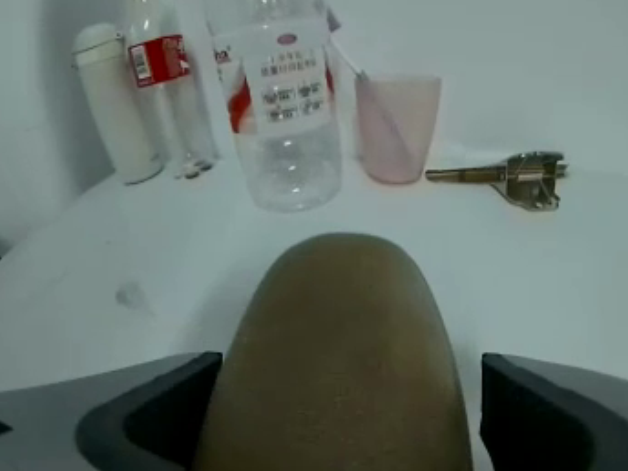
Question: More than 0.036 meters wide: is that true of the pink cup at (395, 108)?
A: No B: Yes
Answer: B

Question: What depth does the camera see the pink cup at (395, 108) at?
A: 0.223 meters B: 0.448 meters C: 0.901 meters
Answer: A

